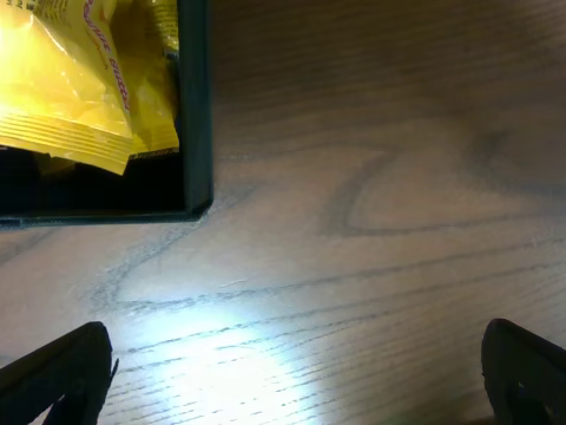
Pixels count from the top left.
<question>I need to know whether the yellow packet at x=22, y=89 is less than 0.074m from the hand's fingertips. Yes or no?</question>
<answer>no</answer>
